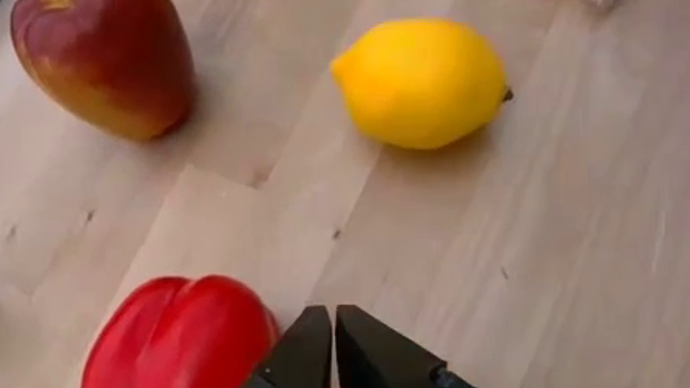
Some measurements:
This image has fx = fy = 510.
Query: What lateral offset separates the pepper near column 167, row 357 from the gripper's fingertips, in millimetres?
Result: Left: 48 millimetres
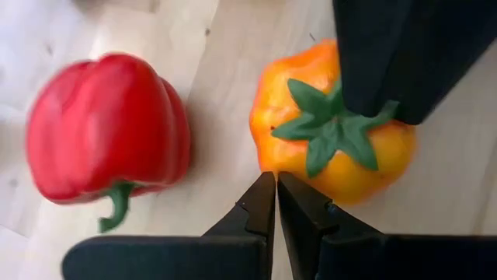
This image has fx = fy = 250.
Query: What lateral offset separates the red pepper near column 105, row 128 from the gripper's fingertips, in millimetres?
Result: Left: 76 millimetres
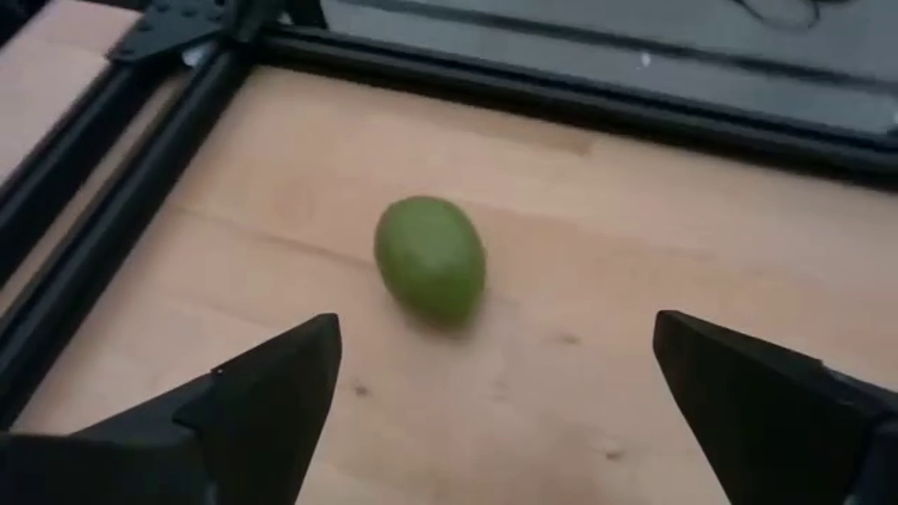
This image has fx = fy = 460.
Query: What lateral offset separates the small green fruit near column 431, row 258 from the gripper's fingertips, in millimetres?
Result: Left: 19 millimetres
